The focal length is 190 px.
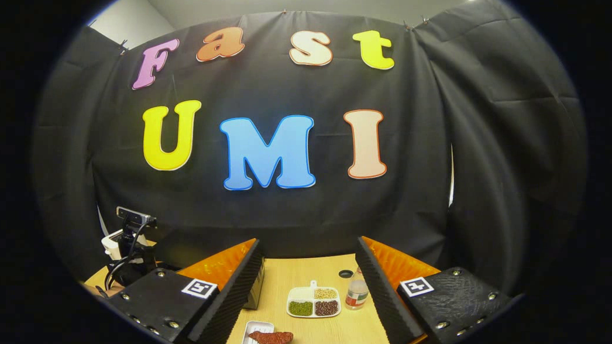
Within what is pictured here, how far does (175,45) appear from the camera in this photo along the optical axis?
55.3cm

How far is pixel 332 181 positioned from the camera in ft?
2.35

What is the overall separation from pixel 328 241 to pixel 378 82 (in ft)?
2.67

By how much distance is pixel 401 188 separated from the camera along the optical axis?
74.6cm

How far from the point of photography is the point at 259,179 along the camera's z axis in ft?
2.24

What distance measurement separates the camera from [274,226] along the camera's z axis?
70.5 centimetres

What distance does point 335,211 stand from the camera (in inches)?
28.61

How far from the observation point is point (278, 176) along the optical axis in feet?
2.27

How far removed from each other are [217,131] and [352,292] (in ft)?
2.44

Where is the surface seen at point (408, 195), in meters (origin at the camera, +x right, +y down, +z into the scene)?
(0.449, 0.123, 0.733)

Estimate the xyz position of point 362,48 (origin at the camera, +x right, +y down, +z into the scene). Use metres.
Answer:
(0.273, -0.665, 0.684)

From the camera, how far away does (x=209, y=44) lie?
0.59m

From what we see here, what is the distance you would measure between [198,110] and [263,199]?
1.575 feet

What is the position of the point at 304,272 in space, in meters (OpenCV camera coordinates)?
(-0.006, 0.435, 0.616)

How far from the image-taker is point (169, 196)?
2.083ft

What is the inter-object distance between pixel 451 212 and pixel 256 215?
861mm

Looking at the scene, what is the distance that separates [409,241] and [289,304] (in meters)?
0.61

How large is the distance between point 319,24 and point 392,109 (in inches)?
24.07
